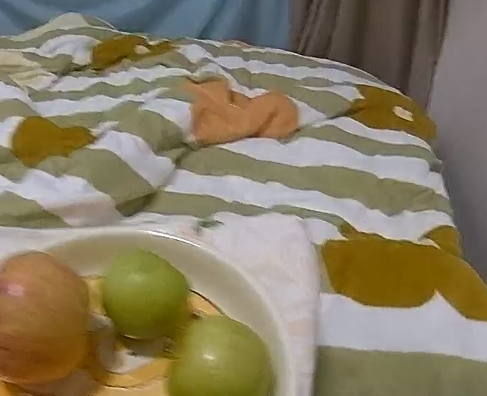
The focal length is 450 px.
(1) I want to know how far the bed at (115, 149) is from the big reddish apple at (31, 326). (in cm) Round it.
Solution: 49cm
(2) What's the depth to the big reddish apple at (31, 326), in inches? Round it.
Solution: 7in
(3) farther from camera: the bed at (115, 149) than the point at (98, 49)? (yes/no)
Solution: No
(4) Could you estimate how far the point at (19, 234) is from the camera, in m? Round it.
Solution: 0.33m
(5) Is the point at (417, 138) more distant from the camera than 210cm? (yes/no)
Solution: No
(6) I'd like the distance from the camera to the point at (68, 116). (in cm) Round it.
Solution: 83cm
